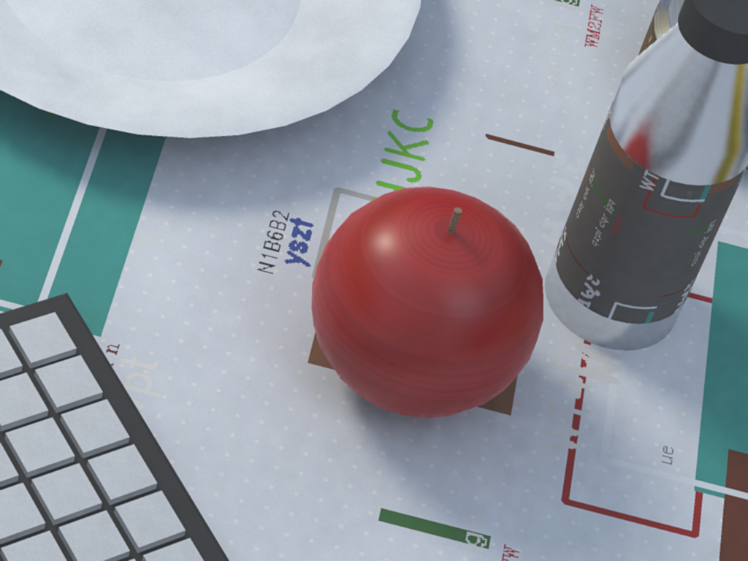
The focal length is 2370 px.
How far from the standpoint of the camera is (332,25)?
0.89 meters

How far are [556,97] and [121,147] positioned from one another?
6.77 inches

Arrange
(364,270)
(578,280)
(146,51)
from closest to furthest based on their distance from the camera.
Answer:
(364,270) → (578,280) → (146,51)

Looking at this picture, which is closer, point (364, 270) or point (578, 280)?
point (364, 270)

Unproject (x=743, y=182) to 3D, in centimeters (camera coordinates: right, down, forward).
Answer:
(14.0, -3.7, 89.3)

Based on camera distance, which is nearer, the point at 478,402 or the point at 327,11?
the point at 478,402

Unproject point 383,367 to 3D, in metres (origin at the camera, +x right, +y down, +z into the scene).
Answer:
(0.003, 0.028, 0.748)

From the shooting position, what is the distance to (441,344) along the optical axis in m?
0.74

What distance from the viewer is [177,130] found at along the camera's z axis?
2.704ft

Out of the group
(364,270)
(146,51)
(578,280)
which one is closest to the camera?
(364,270)

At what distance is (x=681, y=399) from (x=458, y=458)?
0.287 feet

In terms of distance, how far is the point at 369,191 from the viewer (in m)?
0.85

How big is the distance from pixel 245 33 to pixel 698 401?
0.722 ft

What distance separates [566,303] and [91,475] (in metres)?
0.19

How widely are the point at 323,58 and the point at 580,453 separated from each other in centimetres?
18.4

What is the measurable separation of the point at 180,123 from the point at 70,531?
17.7 centimetres

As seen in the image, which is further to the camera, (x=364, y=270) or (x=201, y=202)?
(x=201, y=202)

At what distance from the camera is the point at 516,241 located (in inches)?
29.99

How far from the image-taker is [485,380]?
0.75 m

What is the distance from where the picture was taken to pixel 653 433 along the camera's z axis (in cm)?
80.5

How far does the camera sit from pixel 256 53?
34.68 inches

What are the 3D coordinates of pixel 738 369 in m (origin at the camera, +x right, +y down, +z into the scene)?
(0.128, 0.031, 0.831)

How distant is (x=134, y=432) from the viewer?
0.74 meters
